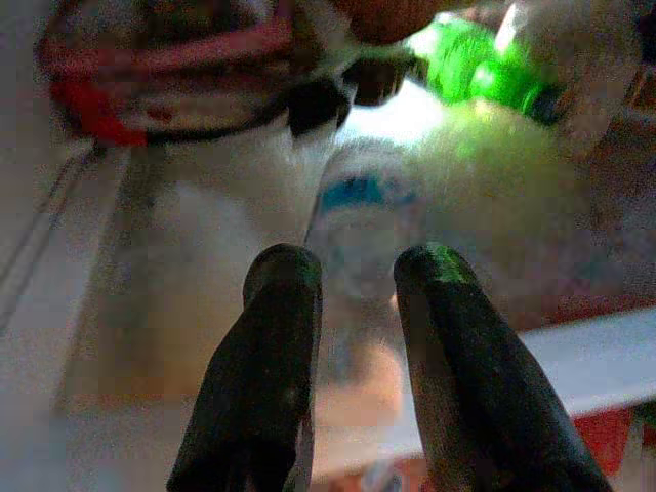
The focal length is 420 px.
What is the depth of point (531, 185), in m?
0.289
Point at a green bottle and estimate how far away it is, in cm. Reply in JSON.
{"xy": [467, 69], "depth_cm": 35.9}
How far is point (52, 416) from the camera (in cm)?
14.5
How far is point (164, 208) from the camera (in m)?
0.260
